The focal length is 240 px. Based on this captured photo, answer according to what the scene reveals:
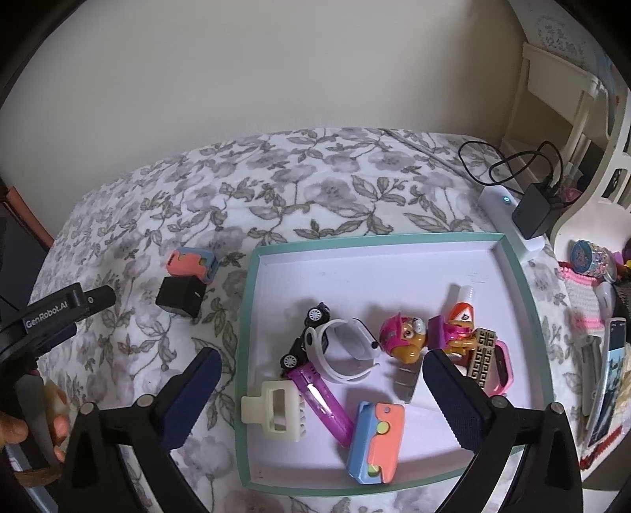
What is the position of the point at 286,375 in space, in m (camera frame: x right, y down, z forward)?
(-0.027, 0.076, 0.180)

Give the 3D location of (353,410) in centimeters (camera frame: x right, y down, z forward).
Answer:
(2.9, 11.3, 18.6)

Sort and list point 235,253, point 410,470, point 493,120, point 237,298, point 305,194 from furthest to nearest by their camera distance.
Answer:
point 493,120, point 305,194, point 235,253, point 237,298, point 410,470

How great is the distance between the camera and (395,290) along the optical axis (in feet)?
0.79

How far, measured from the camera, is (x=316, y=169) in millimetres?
353

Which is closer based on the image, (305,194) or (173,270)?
(173,270)

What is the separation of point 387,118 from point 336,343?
457 millimetres

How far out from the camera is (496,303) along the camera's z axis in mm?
217

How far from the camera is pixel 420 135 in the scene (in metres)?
0.39

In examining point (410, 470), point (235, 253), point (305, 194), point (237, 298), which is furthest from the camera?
point (305, 194)

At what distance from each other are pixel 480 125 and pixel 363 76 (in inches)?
11.46

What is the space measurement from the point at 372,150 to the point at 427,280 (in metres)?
0.26

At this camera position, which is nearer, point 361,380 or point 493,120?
point 361,380

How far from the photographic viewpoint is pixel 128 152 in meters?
0.46

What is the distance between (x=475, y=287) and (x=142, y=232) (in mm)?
502

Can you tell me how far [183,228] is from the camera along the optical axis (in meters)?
0.33

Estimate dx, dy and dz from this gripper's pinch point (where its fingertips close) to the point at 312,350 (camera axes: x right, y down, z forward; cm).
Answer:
(-0.7, 1.7, 4.7)

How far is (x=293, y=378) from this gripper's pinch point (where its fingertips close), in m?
0.06

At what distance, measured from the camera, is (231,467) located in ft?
0.55

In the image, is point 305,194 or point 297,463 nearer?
point 297,463

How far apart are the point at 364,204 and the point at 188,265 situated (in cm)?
23.5

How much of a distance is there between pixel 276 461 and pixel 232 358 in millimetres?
111

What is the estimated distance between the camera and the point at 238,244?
0.965ft

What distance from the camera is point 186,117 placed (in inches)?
15.98

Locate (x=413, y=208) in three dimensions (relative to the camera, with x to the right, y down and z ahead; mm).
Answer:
(123, -91, 294)

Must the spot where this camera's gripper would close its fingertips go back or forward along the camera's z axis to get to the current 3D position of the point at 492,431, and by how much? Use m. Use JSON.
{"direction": "back", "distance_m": 0.081}

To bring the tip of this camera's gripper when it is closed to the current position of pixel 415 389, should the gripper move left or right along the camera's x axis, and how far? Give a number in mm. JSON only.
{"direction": "right", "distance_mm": 73}
